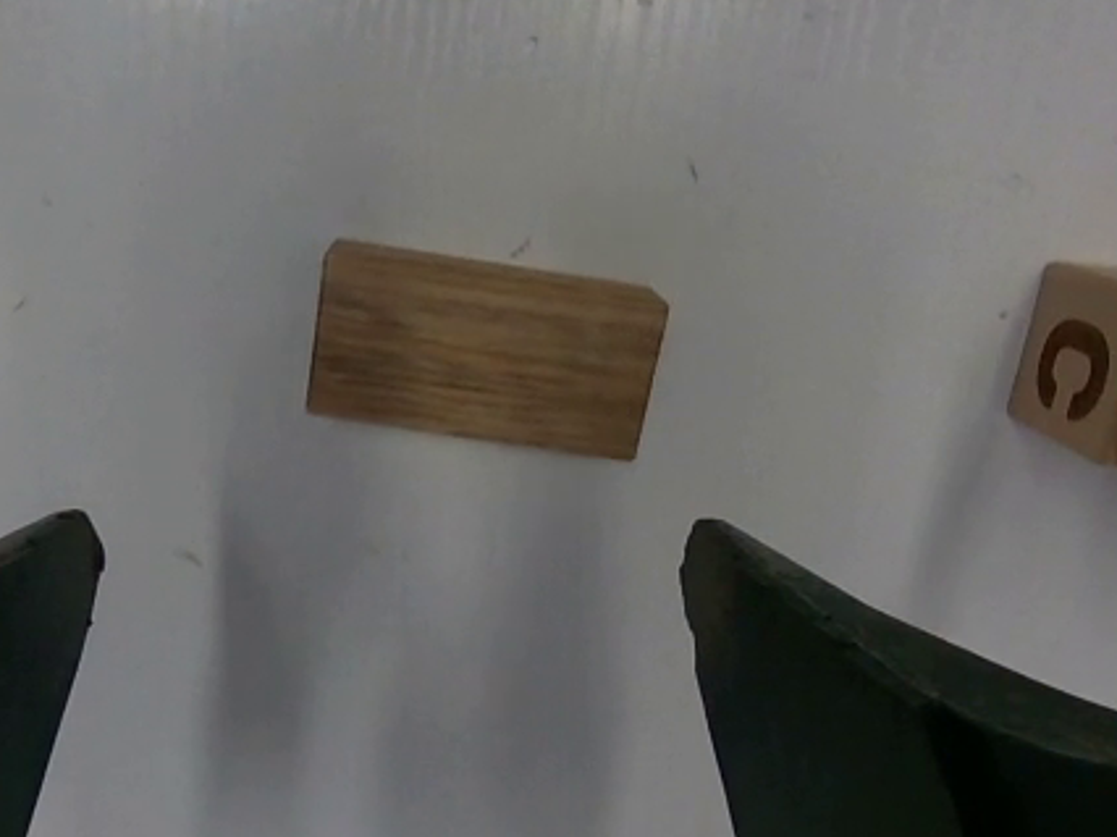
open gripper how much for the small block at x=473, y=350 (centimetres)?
3.0
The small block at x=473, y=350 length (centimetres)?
5.9
